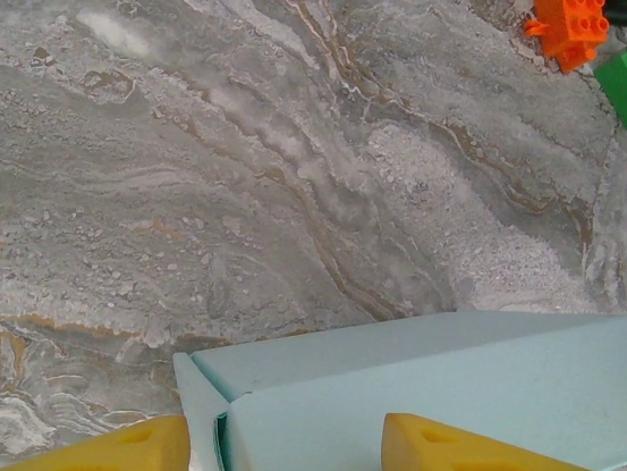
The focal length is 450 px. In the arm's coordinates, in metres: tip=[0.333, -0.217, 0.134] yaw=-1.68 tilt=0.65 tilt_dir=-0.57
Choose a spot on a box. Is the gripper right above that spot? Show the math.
Box: pixel (420, 386)
Going straight down, the gripper lands at: (279, 437)
Error right in the image ~ 0.040 m
Error up in the image ~ 0.008 m
Image right, in the arm's axes = (cos(yaw), sin(yaw)) = (cos(-1.68), sin(-1.68)) = (-0.109, -0.994)
Image up, in the arm's axes = (-sin(yaw), cos(yaw)) = (0.994, -0.109)
Move = error right * image right + error up * image up = 0.040 * (-0.109, -0.994) + 0.008 * (0.994, -0.109) = (0.004, -0.041) m
Goal = tip + move = (0.333, -0.217) + (0.004, -0.041) = (0.337, -0.258) m
Length of the move = sqrt(0.004**2 + (-0.041)**2) = 0.041 m
Lined up (within 0.02 m)? 0.041 >= 0.02, so no
